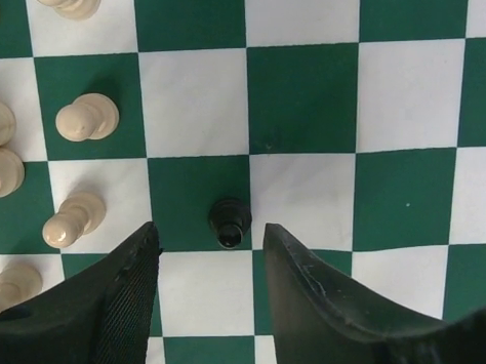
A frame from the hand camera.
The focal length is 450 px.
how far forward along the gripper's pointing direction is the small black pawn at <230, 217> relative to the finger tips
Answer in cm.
approx. 0.8 centimeters
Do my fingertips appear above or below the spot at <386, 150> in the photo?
below
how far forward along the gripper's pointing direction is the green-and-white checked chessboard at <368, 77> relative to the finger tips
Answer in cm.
approx. 4.1 centimeters
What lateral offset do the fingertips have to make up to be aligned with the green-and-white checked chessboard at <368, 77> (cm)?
right: 5.3 centimeters
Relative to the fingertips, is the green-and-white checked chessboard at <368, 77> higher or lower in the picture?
higher
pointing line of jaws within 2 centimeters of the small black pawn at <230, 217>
yes
